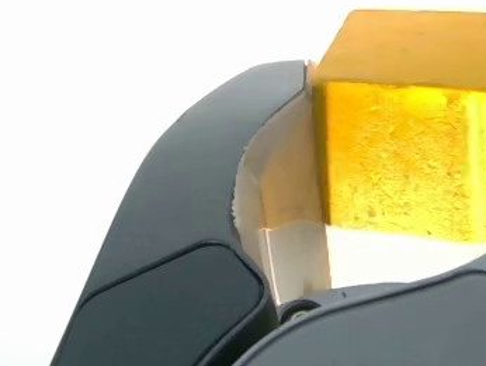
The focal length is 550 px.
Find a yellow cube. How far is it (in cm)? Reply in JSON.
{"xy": [415, 86], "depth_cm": 10.1}
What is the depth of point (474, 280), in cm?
6.2
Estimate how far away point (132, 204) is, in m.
0.081
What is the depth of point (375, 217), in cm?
11.4
